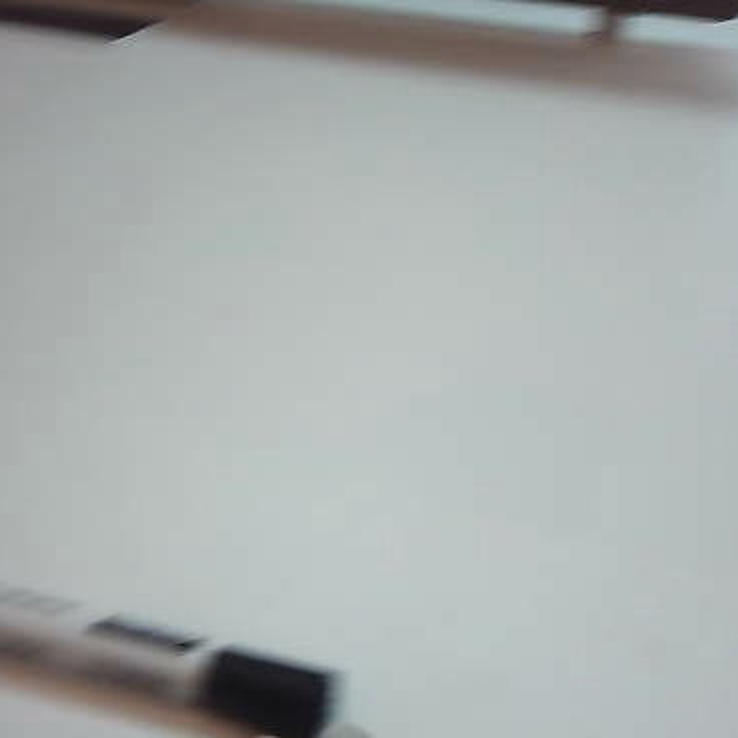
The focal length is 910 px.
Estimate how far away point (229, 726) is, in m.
0.228
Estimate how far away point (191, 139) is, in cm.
51.7
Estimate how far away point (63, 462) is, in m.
0.305
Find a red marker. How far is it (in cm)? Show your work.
Location: (277, 696)
Opposite edges: (25, 661), (41, 595)
Size in the image = sqrt((41 - 25)**2 + (661 - 595)**2) = 68 px
Physical size ~ 1.7 cm
Distance = focal length * physical size / size in the image = 910 * 1.7 / 68 = 22.8 cm
